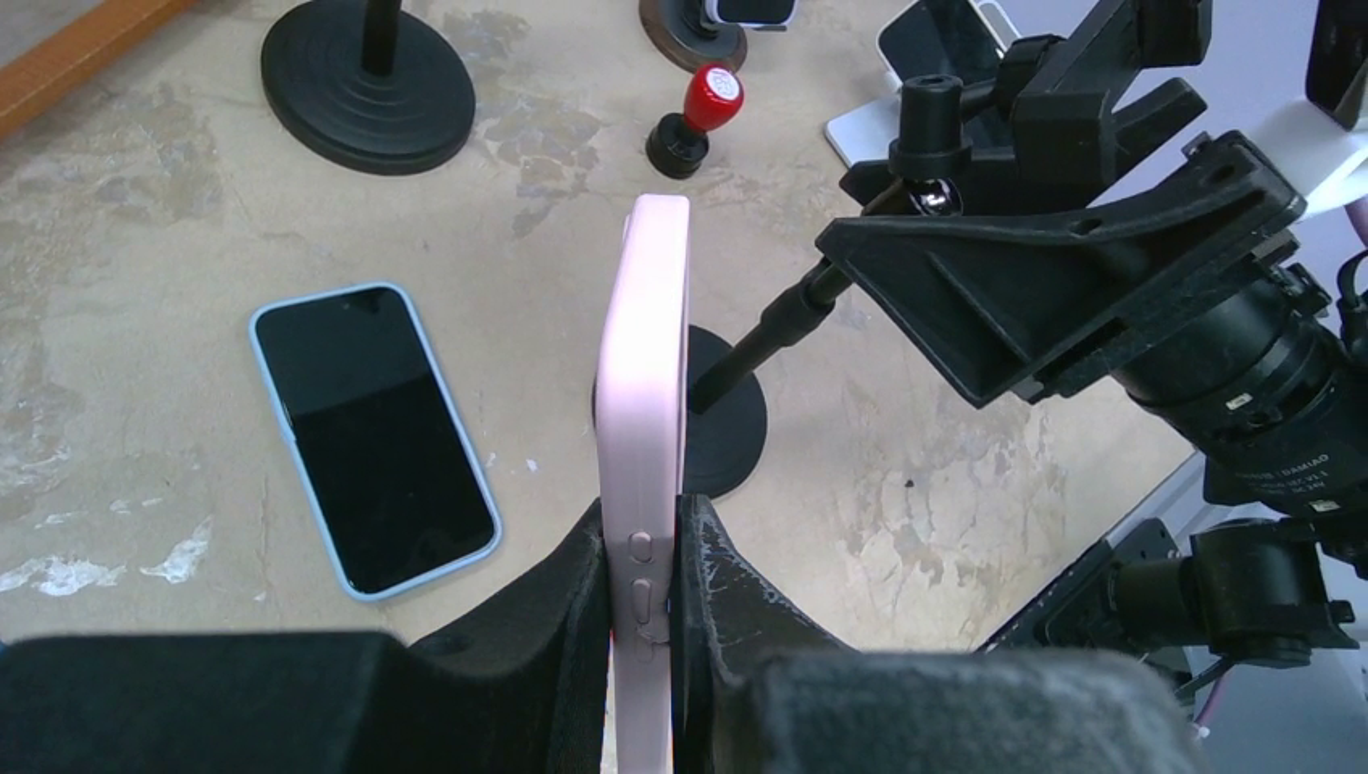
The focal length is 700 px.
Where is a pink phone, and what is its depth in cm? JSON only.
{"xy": [642, 371], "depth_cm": 9.7}
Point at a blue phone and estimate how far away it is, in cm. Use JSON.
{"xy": [375, 437], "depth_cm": 32.9}
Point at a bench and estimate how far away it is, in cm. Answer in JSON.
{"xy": [129, 242], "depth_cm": 31.9}
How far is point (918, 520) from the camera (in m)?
0.486
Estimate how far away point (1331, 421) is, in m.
0.226
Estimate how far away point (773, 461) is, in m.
0.445
